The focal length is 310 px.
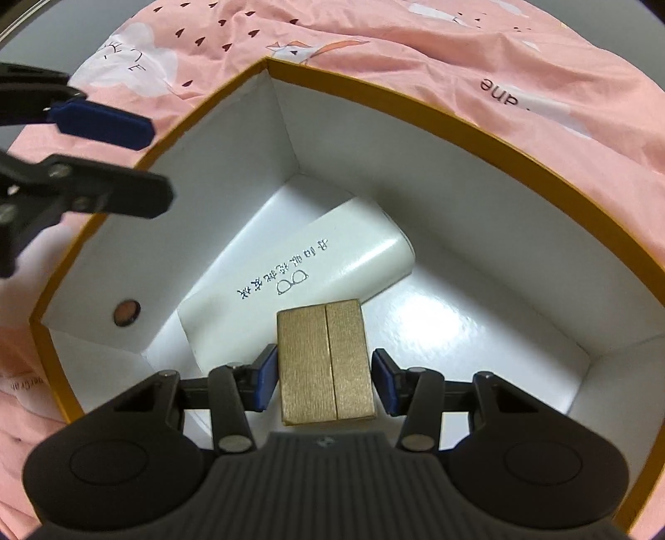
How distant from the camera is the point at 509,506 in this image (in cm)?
3.5

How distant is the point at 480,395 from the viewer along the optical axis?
2.89 inches

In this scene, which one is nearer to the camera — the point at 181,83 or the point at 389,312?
the point at 389,312

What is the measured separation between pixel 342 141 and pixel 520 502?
19.0 cm

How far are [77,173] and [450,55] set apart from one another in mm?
385

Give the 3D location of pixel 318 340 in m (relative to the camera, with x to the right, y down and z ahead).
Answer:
(-0.004, 0.025, 0.131)

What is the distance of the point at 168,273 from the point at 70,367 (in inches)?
3.88

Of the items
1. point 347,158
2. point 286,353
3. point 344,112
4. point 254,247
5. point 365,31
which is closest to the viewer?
point 286,353

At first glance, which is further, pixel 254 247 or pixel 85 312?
pixel 254 247

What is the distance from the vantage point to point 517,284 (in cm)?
17.7

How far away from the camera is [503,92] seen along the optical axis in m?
0.26

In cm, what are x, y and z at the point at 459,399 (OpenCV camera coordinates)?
(4.1, 3.7, 8.7)

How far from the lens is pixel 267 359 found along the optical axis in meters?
0.12

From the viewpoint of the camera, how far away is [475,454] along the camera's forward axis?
0.161 feet

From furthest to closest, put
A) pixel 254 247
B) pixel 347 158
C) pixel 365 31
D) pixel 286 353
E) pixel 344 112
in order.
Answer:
pixel 365 31
pixel 254 247
pixel 347 158
pixel 344 112
pixel 286 353

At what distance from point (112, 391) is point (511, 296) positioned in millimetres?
260

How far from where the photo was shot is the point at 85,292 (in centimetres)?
14.2

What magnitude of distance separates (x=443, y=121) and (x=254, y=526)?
148 mm

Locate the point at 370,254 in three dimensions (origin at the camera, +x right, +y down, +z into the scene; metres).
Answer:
(0.025, -0.016, 0.181)

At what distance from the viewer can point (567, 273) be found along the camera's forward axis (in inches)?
5.22

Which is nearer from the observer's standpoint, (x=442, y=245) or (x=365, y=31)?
(x=442, y=245)

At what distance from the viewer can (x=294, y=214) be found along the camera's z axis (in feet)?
0.75

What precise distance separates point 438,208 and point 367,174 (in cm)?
5.1
